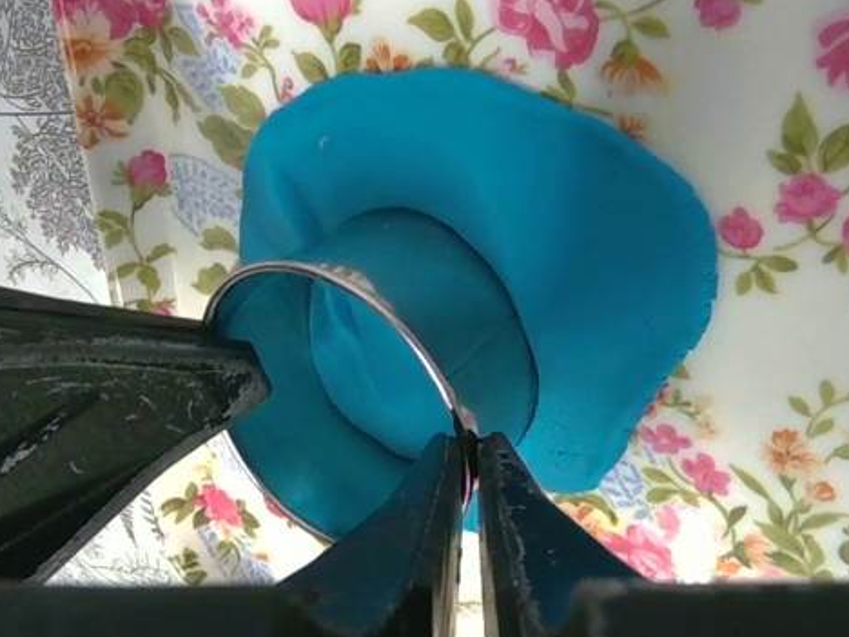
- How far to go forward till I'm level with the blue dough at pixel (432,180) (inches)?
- Measured along the approach axis, the fingertips are short of the blue dough at pixel (432,180) by 1.8 inches.
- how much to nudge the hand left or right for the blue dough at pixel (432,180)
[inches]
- The TCP must translate sideways to align with the blue dough at pixel (432,180), by 0.3 inches left.
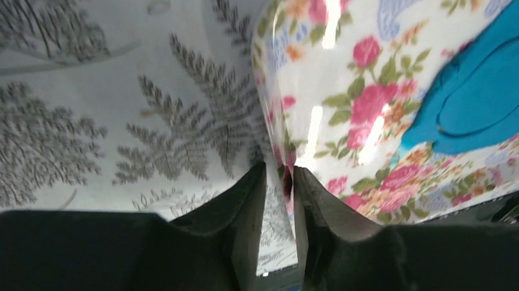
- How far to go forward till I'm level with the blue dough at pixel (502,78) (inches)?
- Measured along the approach axis, the fingertips are short of the blue dough at pixel (502,78) by 1.7 inches.
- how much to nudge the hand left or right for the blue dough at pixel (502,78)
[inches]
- The TCP must translate sideways to align with the blue dough at pixel (502,78), by 4.8 inches right.
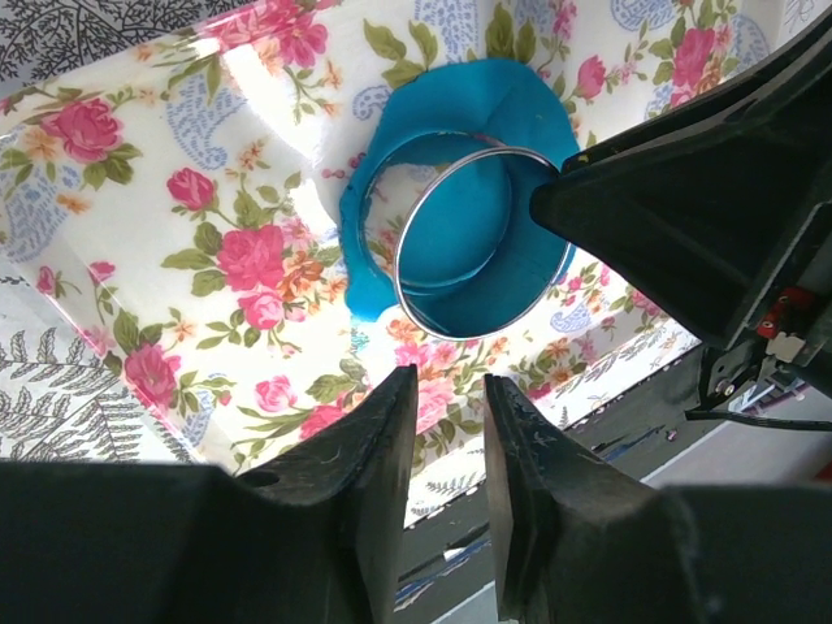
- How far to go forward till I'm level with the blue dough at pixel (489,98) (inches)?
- Measured along the approach axis, the fingertips are short of the blue dough at pixel (489,98) by 4.3 inches.
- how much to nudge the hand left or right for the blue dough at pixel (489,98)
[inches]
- The TCP must translate sideways to align with the blue dough at pixel (489,98), by 0.5 inches right.
